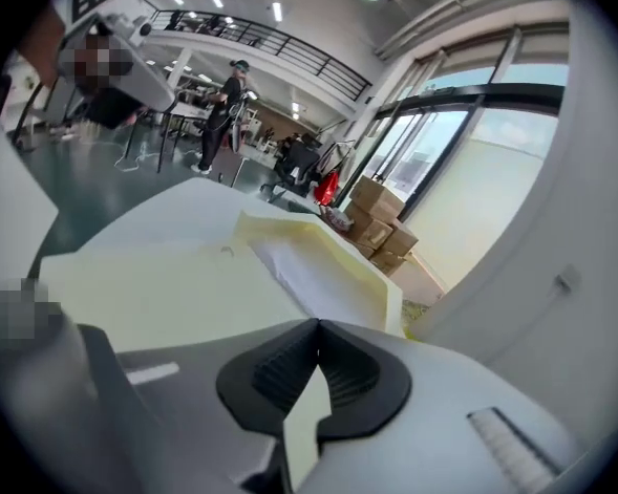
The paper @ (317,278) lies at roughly 0.306 metres from the camera.
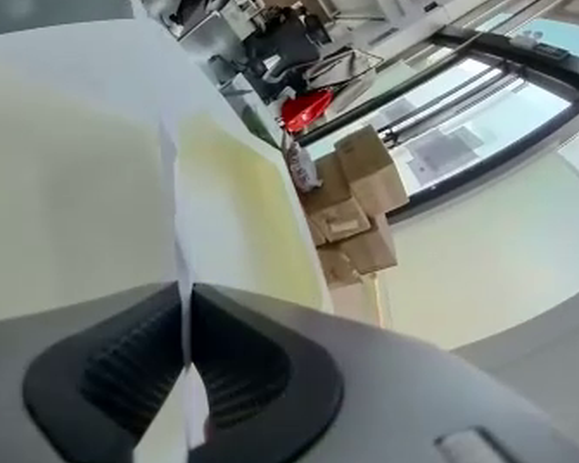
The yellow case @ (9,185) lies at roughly 0.107 metres from the camera.
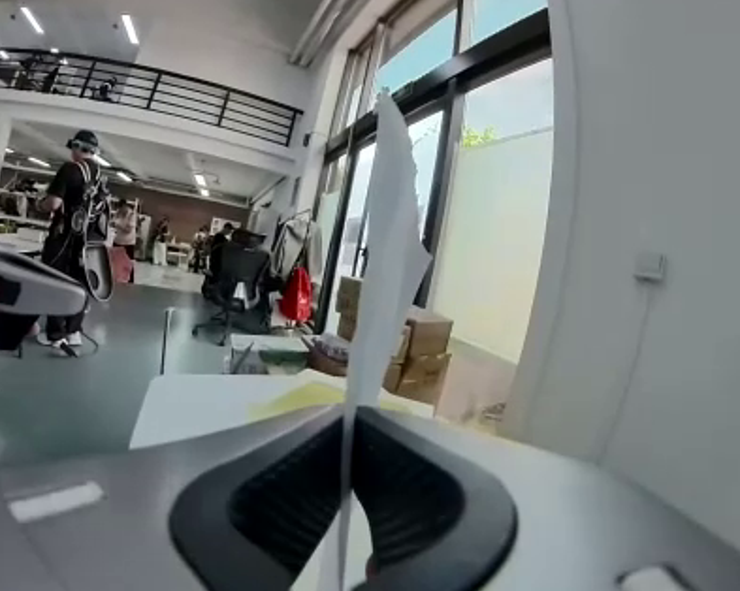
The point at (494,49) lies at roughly 1.339 metres from the camera.
